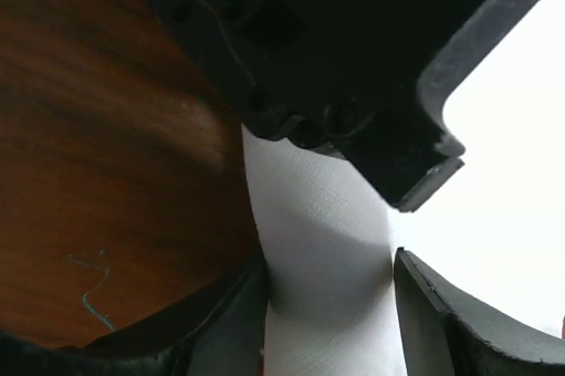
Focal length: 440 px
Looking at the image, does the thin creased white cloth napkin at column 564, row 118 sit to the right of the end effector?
Yep
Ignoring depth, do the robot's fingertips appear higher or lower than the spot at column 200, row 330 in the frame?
Higher
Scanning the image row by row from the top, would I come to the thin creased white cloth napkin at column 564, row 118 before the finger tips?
Yep
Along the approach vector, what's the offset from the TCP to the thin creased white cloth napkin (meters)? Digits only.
0.074
